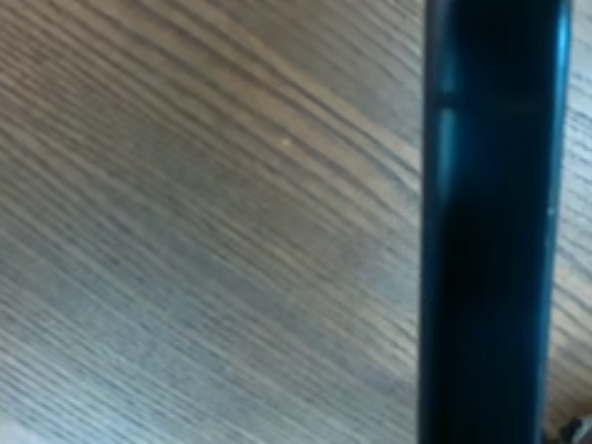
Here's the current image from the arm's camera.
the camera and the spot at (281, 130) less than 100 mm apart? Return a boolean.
false

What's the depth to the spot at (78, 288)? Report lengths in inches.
11.6 in

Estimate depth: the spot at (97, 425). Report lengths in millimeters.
305 mm

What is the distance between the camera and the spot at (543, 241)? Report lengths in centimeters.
5.8 cm

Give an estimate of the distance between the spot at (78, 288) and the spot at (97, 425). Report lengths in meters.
0.051 m

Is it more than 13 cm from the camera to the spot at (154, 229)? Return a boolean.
true

